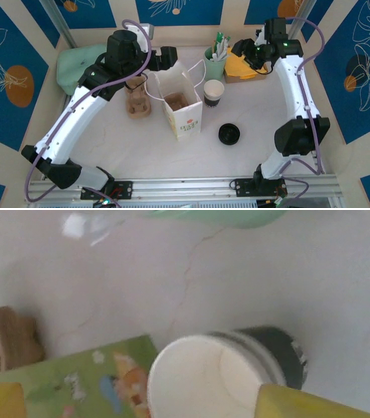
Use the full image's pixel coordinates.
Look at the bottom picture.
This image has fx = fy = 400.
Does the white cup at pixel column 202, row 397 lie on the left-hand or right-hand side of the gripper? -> Right, no doubt.
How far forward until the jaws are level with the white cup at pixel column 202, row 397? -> Estimated 161mm.
